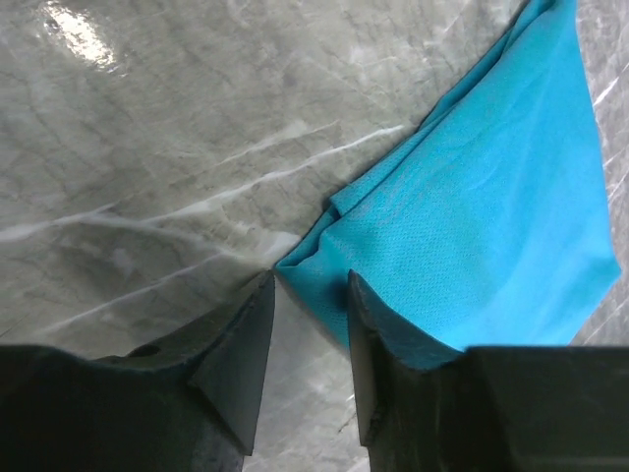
The 3D distance between the surface at (489,186) and the surface at (562,165) comes to 0.074 metres.
Looking through the camera, the surface at (562,165) is about 0.209 metres away.
From the viewpoint of this photo, the surface at (489,186) is 0.167 metres away.
